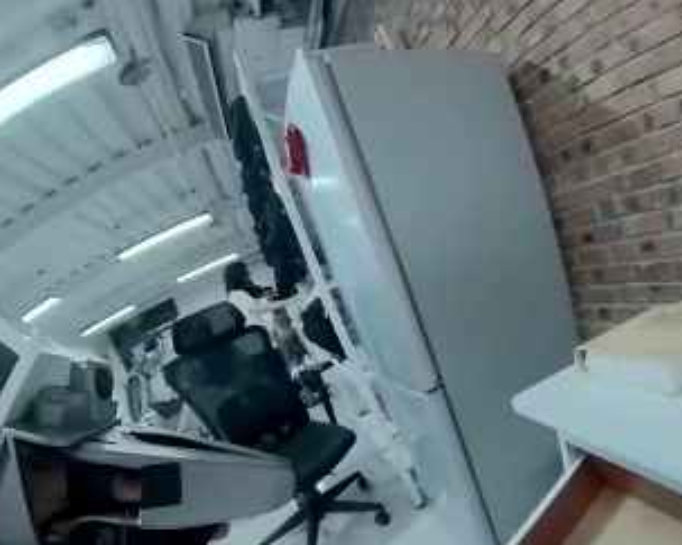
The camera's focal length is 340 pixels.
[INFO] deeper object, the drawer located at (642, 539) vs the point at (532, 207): the point at (532, 207)
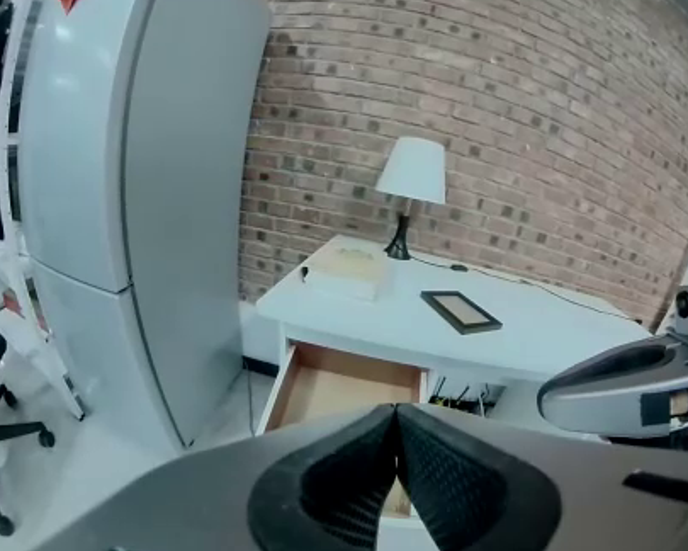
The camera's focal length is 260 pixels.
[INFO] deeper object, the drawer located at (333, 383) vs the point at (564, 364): the drawer located at (333, 383)
